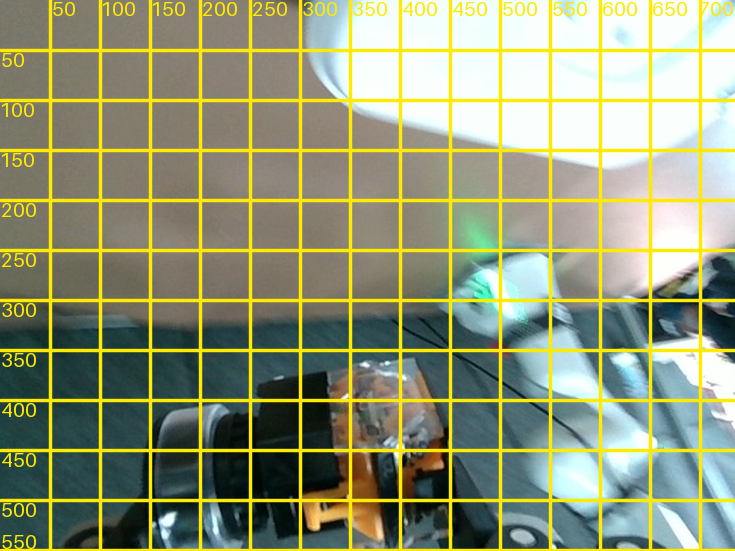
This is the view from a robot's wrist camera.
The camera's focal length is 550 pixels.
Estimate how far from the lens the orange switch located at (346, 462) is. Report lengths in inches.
4.8 in.
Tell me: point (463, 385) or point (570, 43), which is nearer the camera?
Point (570, 43).
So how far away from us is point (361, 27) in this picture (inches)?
10.1 in.
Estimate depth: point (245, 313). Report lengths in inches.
35.1 in.
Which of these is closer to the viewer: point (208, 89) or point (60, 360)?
Point (208, 89).
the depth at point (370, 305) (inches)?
40.3 in.
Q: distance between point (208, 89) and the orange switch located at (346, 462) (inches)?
16.0 in.
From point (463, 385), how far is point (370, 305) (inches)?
11.9 in.
